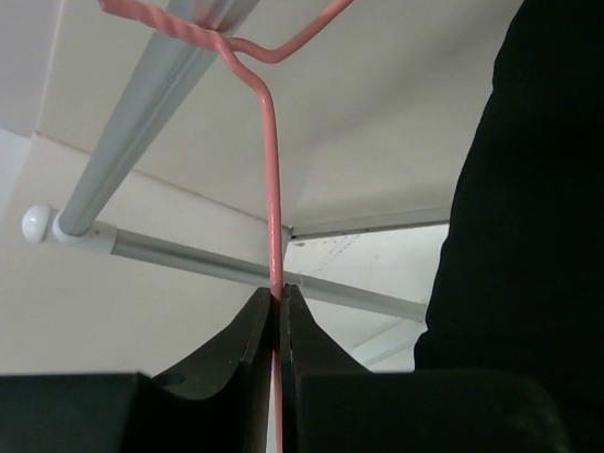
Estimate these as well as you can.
What's the camera depth reading for the point at x=245, y=89? Answer: 0.484 m.
What's the distance to the point at x=321, y=135 from the camera position? Answer: 0.537 m.
Could you figure out which of the point at x=213, y=154 and the point at x=479, y=103 is farther away? Answer: The point at x=213, y=154.
What's the 3D distance the point at x=111, y=88 to the point at x=196, y=205? Answer: 0.431 m.
